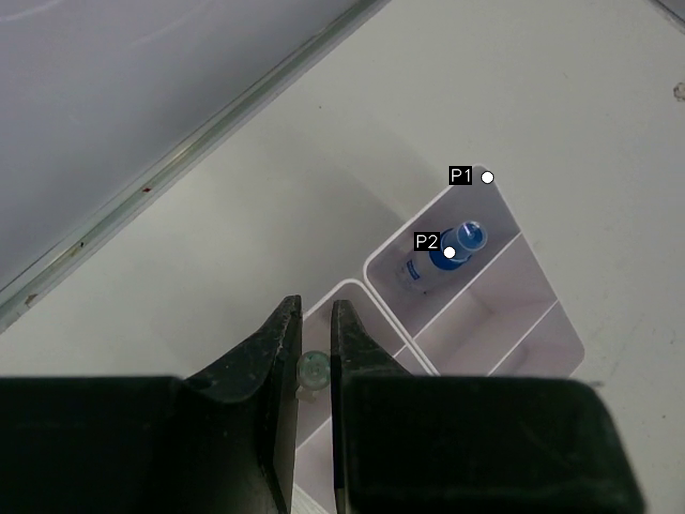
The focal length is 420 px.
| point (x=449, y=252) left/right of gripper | Right |
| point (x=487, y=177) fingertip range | 14.2 cm |
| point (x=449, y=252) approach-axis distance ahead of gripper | 7.4 cm |
